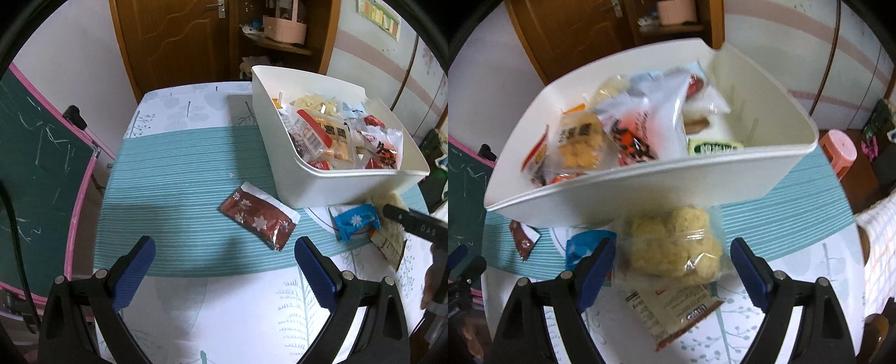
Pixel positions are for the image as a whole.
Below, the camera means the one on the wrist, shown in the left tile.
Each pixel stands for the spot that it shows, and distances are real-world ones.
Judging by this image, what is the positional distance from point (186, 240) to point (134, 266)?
0.107 m

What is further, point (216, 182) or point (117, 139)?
point (117, 139)

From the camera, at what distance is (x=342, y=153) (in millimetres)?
198

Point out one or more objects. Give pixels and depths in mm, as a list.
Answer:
- white bin (305, 185): 144 mm
- dark red packet (256, 217): 182 mm
- worktop (174, 179): 227 mm
- blue packet (354, 221): 165 mm

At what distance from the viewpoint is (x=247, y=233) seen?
186mm

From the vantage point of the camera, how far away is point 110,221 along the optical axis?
195 mm

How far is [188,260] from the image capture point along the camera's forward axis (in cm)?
17.2

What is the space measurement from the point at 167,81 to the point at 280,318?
1.578 m

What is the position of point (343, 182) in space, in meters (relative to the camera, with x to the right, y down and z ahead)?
(0.118, -0.007, 0.139)

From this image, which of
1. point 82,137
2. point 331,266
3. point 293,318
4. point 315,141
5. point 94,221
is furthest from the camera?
point 94,221

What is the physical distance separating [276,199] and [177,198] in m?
0.121

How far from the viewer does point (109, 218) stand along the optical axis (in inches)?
7.76

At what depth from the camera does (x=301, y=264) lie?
9.5 centimetres

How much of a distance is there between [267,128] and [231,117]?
0.344 ft

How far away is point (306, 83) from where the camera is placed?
263 mm

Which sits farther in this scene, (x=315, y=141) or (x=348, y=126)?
(x=348, y=126)

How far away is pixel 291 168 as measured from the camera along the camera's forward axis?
0.482 feet

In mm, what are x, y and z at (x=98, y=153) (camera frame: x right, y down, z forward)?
(-408, -118, 450)
